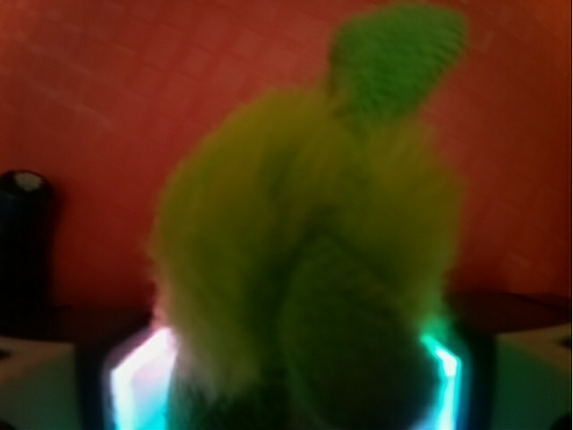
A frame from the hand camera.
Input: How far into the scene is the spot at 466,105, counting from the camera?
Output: 66 millimeters
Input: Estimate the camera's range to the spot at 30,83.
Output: 71 millimeters
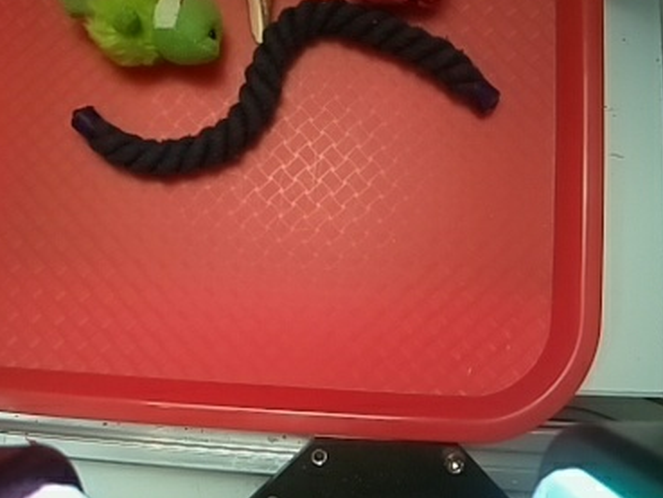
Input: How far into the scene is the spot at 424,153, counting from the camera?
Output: 298 millimeters
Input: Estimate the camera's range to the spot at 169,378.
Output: 281 millimeters
